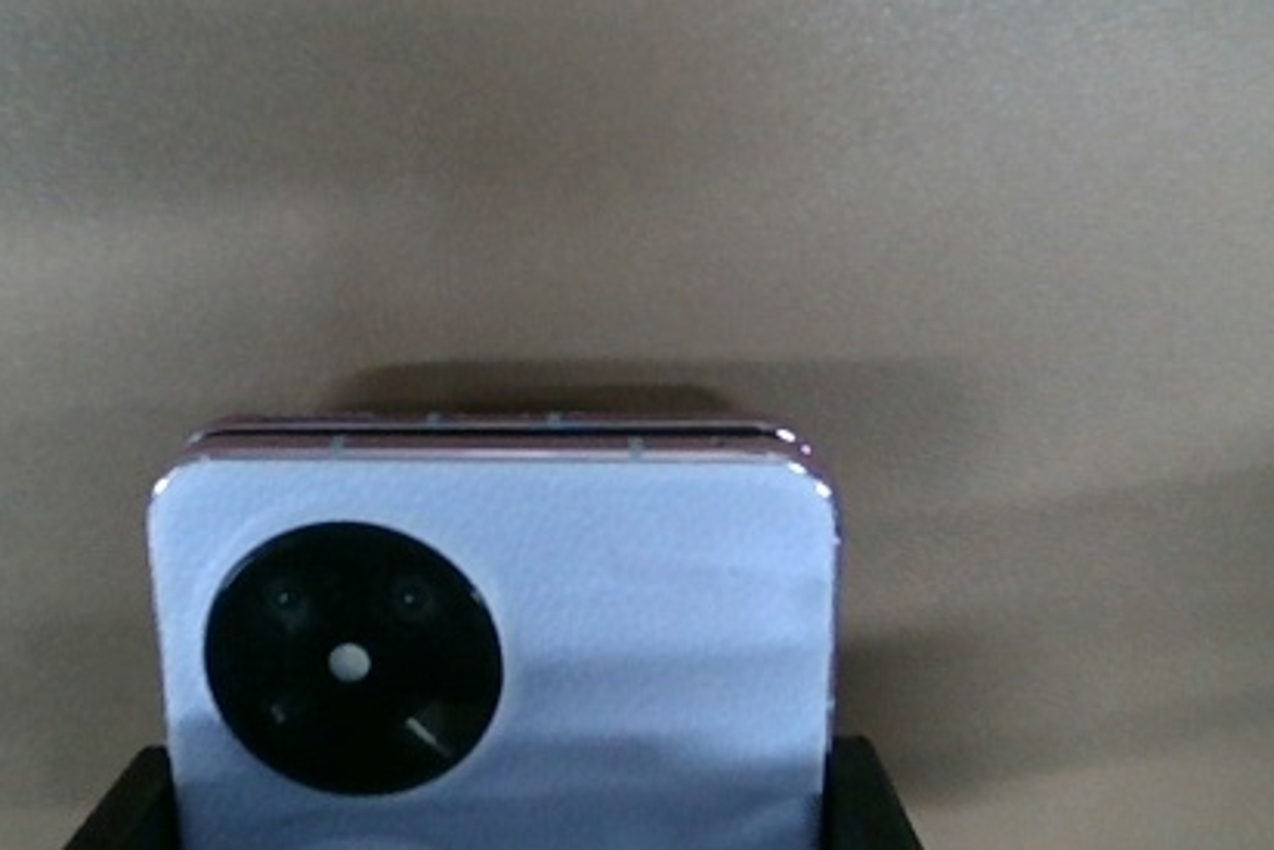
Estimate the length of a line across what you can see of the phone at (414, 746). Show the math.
Actual size: about 7.2 cm
Edge pixels: (171, 746), (827, 746)
Apparent size = 827 - 171 = 656 px
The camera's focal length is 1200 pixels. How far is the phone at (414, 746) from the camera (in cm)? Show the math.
Depth = focal length * actual size / apparent size = 1200 * 7.2 / 656 = 13.2 cm
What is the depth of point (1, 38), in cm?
14.0
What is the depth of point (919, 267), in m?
0.146
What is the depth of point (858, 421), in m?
0.153
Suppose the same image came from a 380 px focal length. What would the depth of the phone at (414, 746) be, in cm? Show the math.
Depth = focal length * actual size / apparent size = 380 * 7.2 / 656 = 4.2 cm
